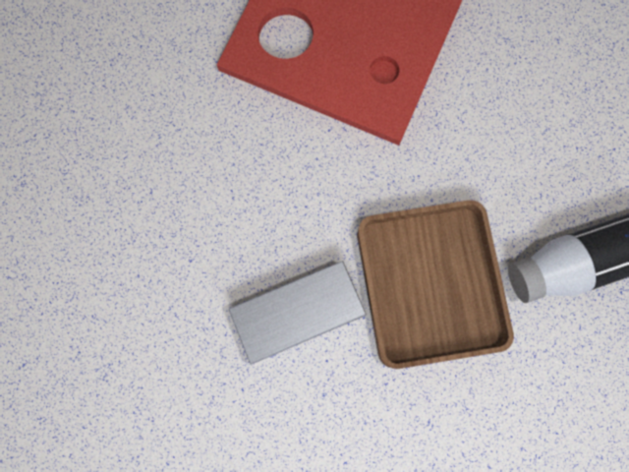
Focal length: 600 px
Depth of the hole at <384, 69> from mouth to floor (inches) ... 0.3 inches
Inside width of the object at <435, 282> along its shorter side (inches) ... 3.5 inches
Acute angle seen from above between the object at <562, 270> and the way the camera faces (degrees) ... 72 degrees
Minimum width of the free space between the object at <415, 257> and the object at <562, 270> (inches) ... 0.3 inches
